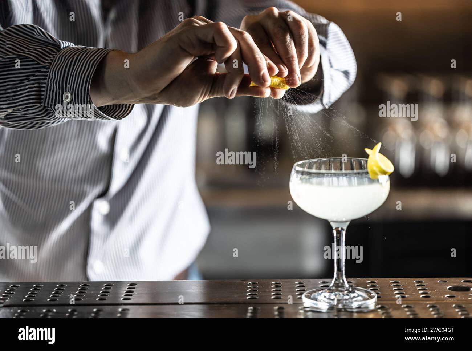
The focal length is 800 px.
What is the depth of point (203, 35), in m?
0.800
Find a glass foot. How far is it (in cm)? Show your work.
Location: (340, 299)
Endpoints: (301, 298), (376, 299)
Size in the image = √((376 - 301)² + (299 - 298)²) = 75 px
Real size ≈ 7.2 cm
Distance = focal length · real size / size in the image = 800 · 7.2 / 75 = 76.8 cm
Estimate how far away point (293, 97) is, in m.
0.995
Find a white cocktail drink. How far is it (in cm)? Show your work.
Location: (339, 208)
Endpoints: (338, 307), (344, 158)
Size in the image = √((344 - 338)² + (307 - 158)²) = 149 px
Real size ≈ 14.2 cm
Distance = focal length · real size / size in the image = 800 · 14.2 / 149 = 76.2 cm
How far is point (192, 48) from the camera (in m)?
0.816
